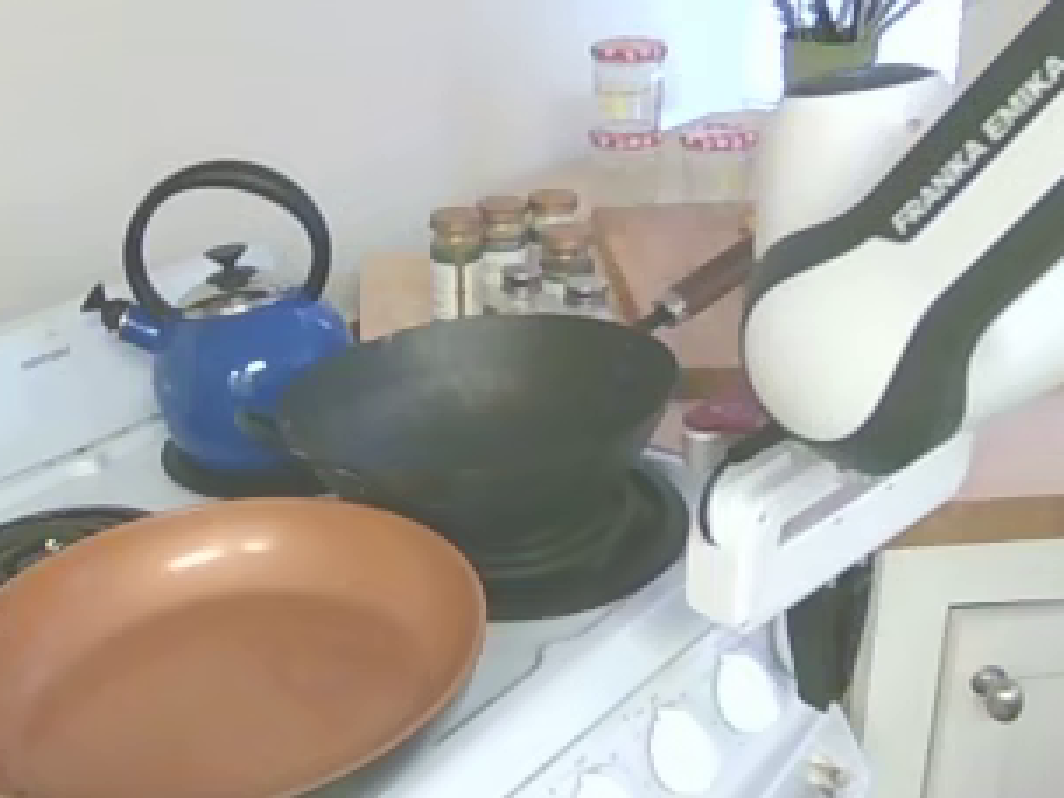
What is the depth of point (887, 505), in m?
0.714
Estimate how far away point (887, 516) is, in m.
0.717
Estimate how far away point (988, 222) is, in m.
0.462
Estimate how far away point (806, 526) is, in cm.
67.4
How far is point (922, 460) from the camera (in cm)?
72.4
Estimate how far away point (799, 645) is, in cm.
74.8
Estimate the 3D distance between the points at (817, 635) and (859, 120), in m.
0.286
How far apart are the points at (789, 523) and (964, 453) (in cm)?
14.6
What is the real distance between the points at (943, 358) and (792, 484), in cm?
17.5
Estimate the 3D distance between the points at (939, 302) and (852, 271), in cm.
3.6
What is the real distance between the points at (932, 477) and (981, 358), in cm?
25.0
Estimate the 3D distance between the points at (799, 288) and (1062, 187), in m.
0.107
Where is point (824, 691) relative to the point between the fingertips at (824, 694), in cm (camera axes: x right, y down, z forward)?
-0.5, -0.6, -1.6
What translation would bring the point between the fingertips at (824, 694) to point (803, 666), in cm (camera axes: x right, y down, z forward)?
-1.5, -1.8, -1.1
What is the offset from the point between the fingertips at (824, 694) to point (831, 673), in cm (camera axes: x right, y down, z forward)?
-0.5, -1.7, -2.4
